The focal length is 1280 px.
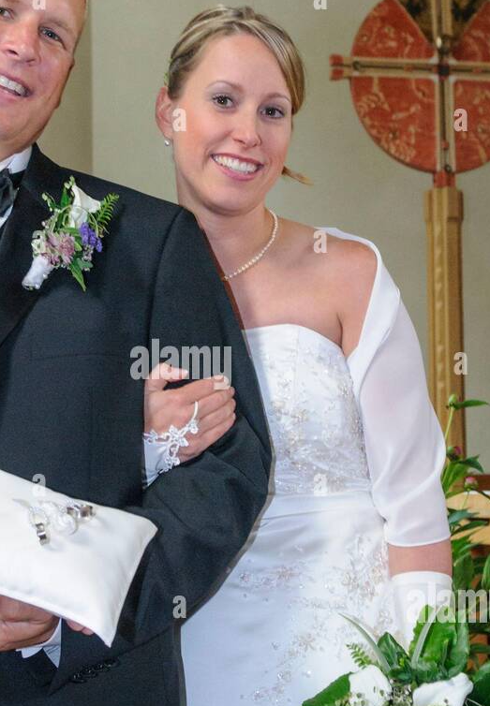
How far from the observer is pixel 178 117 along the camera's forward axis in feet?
8.48

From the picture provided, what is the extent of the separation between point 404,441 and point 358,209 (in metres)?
7.33

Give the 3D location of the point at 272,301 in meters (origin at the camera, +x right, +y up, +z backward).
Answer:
(0.05, 0.10, -2.58)

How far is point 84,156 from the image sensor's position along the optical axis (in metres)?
8.86

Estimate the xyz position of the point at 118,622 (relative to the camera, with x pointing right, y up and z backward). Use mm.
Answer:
(-151, -321, -1514)

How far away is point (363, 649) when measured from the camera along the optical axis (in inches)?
79.5

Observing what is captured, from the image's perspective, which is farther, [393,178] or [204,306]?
[393,178]

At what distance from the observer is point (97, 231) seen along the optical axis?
176 centimetres

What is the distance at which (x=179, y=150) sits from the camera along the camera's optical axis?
258 cm

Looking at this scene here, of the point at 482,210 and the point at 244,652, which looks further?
the point at 482,210

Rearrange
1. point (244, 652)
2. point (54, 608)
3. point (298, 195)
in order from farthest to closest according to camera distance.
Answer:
point (298, 195) → point (244, 652) → point (54, 608)

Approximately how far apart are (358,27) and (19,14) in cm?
839

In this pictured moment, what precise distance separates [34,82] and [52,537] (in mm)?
694

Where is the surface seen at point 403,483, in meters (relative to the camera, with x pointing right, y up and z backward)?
(0.30, -0.25, -2.47)

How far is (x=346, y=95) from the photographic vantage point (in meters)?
9.82

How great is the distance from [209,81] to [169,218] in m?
0.75

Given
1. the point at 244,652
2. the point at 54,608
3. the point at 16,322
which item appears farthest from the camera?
the point at 244,652

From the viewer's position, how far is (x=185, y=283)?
179 centimetres

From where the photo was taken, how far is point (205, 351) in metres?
1.79

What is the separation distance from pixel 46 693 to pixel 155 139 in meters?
7.61

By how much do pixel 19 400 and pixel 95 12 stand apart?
791cm

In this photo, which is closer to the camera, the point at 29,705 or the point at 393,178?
the point at 29,705

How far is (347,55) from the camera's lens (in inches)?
386
